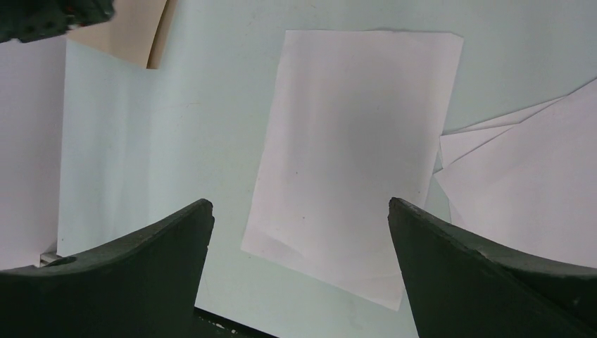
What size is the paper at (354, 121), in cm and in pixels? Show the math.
Actual size ≈ 29.3 cm
Endpoints: (318, 278), (376, 32)
Apparent size = √((376 - 318)² + (278 - 32)²) = 253 px
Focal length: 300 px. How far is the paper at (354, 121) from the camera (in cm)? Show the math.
Depth = focal length · actual size / apparent size = 300 · 29.3 / 253 = 34.7 cm
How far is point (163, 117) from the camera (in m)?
0.494
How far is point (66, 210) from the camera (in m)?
0.631
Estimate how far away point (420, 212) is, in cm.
12.3
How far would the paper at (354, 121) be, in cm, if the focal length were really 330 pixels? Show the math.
Depth = focal length · actual size / apparent size = 330 · 29.3 / 253 = 38.2 cm
